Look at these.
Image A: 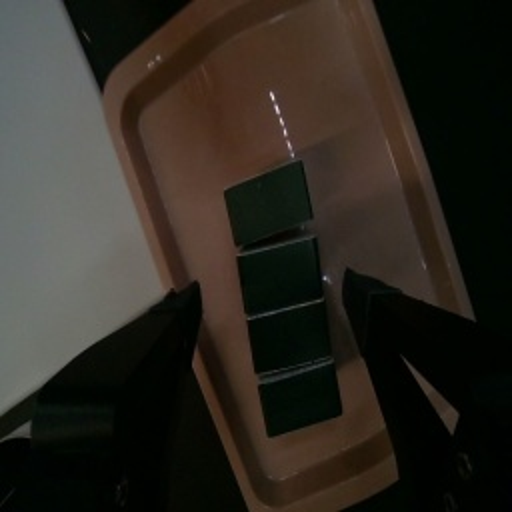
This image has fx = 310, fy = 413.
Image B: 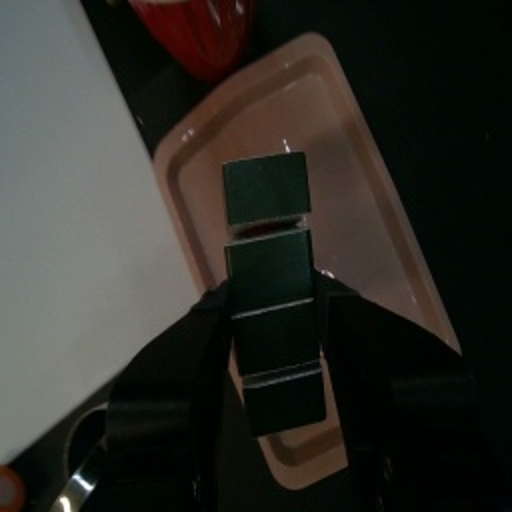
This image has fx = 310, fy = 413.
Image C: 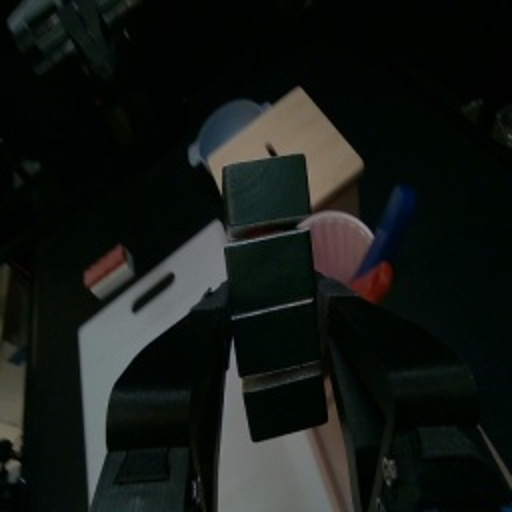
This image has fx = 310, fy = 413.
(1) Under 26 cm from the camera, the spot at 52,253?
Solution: no
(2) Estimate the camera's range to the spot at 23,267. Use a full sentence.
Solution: The camera sees the spot at 23,267 at a depth of 63.3 cm.
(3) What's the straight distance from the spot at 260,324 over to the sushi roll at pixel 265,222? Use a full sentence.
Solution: Measured point to point, the spot at 260,324 and the sushi roll at pixel 265,222 are 3.1 cm apart.
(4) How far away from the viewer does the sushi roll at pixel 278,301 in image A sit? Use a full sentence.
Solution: The camera depth at the sushi roll at pixel 278,301 in image A is 14.8 cm.
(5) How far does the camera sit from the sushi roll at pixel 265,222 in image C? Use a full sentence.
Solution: The picture puts the sushi roll at pixel 265,222 in image C at a depth of 12.8 cm.
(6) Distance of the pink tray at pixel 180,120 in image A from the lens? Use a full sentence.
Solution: Looking through the camera, the pink tray at pixel 180,120 in image A is about 17.7 cm away.
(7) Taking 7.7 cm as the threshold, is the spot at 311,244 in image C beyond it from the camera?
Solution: yes
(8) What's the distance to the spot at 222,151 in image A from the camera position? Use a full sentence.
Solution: The camera is separated from the spot at 222,151 in image A by 17.7 cm.
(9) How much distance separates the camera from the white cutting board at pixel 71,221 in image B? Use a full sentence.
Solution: The camera sees the white cutting board at pixel 71,221 in image B at a depth of 24.4 cm.
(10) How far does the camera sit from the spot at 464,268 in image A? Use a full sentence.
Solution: The depth of the spot at 464,268 in image A is 18.2 cm.
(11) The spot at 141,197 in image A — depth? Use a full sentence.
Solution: The spot at 141,197 in image A appears at a camera distance of 17.1 cm.
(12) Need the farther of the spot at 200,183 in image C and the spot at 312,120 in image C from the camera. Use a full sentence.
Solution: Comparing the spot at 200,183 in image C with the spot at 312,120 in image C, the object at greater depth is the spot at 200,183 in image C.
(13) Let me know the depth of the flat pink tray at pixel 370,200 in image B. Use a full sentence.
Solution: The camera is separated from the flat pink tray at pixel 370,200 in image B by 23.3 cm.
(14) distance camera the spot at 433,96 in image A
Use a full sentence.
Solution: The spot at 433,96 in image A has a depth from the camera of 17.8 cm.
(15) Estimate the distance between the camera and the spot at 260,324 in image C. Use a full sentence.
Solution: The spot at 260,324 in image C appears at a camera distance of 12.7 cm.
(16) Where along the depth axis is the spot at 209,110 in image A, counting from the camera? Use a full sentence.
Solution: The distance from the camera to the spot at 209,110 in image A is 17.6 cm.
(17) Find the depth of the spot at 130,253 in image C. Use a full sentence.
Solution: The distance between the lens and the spot at 130,253 in image C is 54.2 cm.
